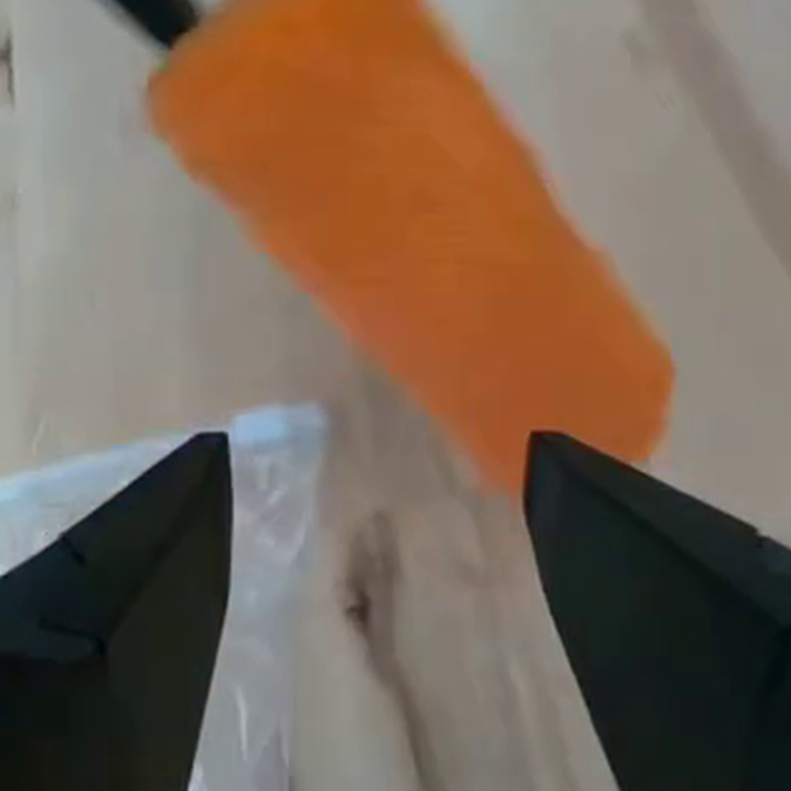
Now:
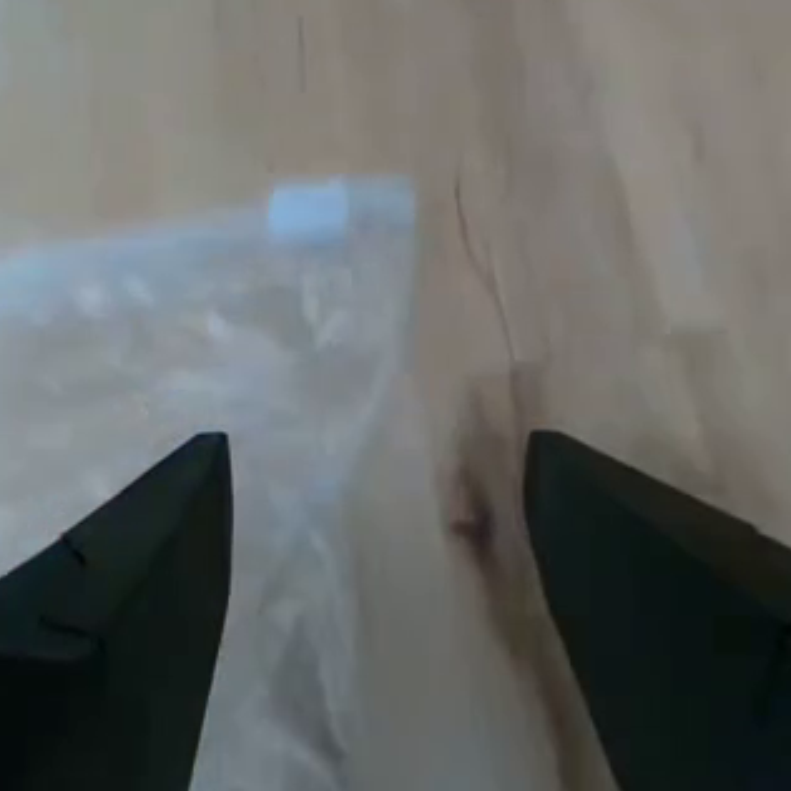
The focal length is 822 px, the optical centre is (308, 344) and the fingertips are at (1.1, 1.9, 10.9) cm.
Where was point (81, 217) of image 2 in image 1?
[108, 427]
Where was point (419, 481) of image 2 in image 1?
[327, 583]
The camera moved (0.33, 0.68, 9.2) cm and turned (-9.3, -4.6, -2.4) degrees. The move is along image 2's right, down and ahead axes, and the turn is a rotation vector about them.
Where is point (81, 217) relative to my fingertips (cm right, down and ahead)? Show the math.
Same point in image 1: (108, 427)
Lens distortion: small
Without the rotation = (108, 427) rotated by (9.3, 4.6, 2.4) degrees = (177, 286)
Parallax in x = 177 - 81 = 96 px
Pixels from centre = 177 - 308 = -131 px
Depth = (focal length * move right - pixels from centre * move ahead) / parallax = (822 * 0.33 - (-131) * 9.2) / 96 = (271.26 - (-1205.2)) / 96 = 1476.46 / 96 = 15.4 cm
Right of the camera = (x - centre x) * depth / focal length = (81 - 308) * 15.4 / 822 = -4.3 cm
Down from the camera = (y - centre y) * depth / focal length = (217 - 344) * 15.4 / 822 = -2.4 cm
Offset = (right, down, depth) - fingertips = (-4.3, -2.4, 15.4) - (1.1, 1.9, 10.9) = (-5.4, -4.3, 4.5) cm
If I closed now, would that point be between the fingertips? no
